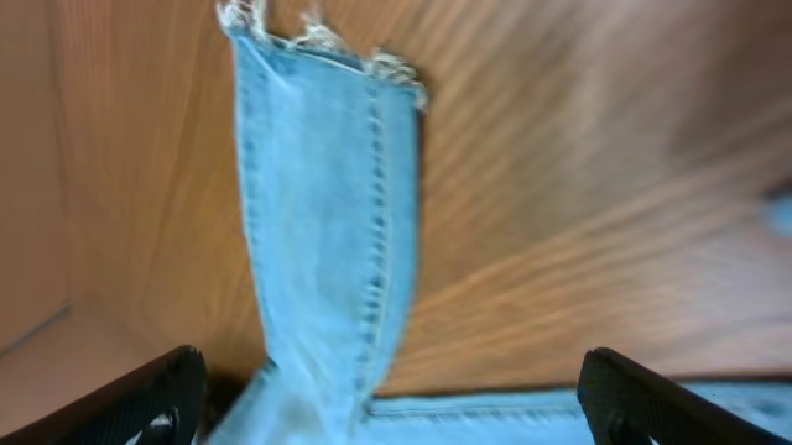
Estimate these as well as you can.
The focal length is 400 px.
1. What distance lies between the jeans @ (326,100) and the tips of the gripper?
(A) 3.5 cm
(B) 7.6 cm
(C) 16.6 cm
(C)
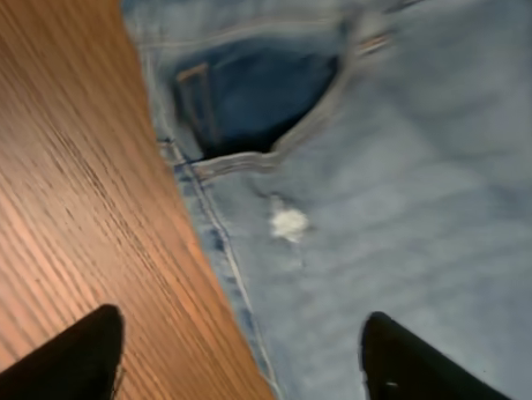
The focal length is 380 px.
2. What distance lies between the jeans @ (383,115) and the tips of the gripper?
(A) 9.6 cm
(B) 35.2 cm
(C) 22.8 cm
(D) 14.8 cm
(D)
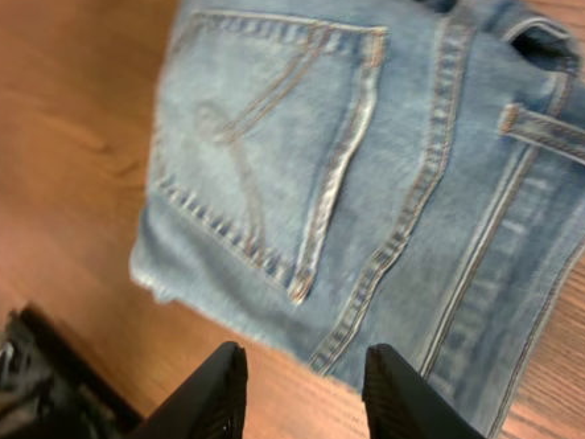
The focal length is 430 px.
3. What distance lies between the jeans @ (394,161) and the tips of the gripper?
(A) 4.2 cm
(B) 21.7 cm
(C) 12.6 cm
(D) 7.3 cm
(C)
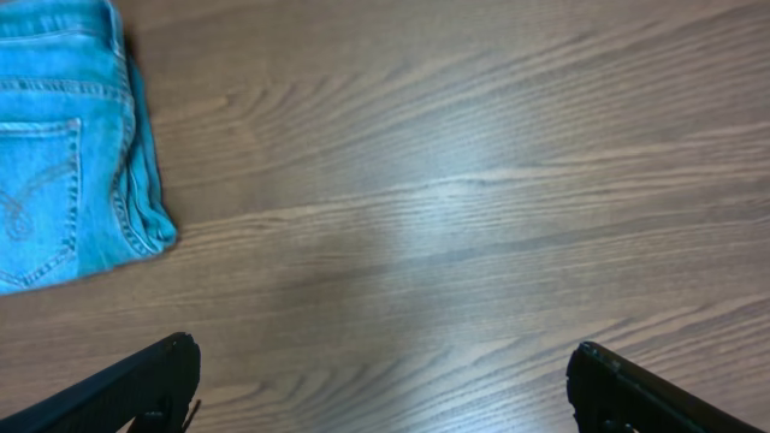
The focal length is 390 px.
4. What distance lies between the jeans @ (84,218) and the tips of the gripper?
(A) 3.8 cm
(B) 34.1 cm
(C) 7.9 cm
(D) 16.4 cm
(B)
